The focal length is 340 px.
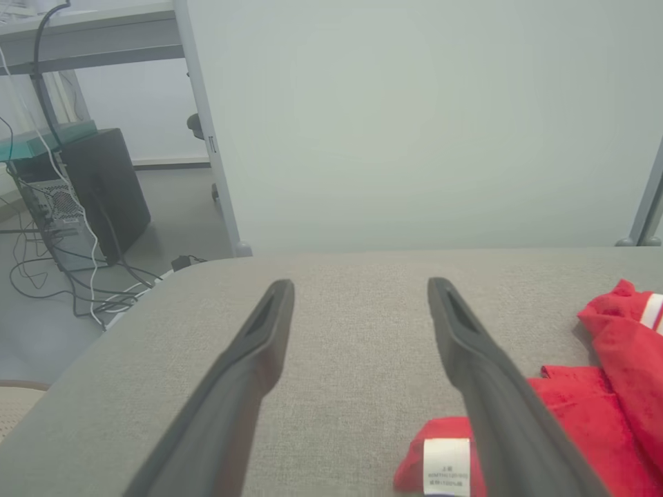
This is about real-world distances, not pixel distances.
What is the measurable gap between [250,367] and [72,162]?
4.959 feet

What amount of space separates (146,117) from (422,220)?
8.947 feet

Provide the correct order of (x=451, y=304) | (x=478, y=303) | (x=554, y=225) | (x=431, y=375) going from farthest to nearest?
1. (x=554, y=225)
2. (x=478, y=303)
3. (x=431, y=375)
4. (x=451, y=304)

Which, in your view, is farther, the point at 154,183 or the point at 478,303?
the point at 154,183

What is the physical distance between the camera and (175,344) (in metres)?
0.376

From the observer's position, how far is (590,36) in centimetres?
59.4

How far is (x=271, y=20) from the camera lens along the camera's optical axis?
2.209 ft

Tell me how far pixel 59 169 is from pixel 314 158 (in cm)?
98.5

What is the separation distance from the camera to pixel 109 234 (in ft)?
4.689

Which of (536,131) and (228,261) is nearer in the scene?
(228,261)

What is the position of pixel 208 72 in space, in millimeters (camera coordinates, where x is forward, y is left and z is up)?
(736, 253, 362)

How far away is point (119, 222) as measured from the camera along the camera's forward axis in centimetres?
153.9

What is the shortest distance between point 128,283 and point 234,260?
0.928 meters

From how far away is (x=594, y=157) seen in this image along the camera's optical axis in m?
0.685

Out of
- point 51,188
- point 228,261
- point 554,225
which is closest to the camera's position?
point 228,261

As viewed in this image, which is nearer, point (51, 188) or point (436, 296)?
point (436, 296)

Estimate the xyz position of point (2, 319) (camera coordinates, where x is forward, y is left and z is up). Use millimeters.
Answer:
(1186, 1104, -238)

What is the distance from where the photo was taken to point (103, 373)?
0.359 m

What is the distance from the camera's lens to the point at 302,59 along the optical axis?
0.695 meters

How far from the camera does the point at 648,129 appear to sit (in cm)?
64.4

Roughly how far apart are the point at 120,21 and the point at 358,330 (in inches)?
31.96

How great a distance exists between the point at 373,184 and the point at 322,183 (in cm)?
11.9

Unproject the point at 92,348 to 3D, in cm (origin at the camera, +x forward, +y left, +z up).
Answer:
(41.3, 28.0, -11.7)
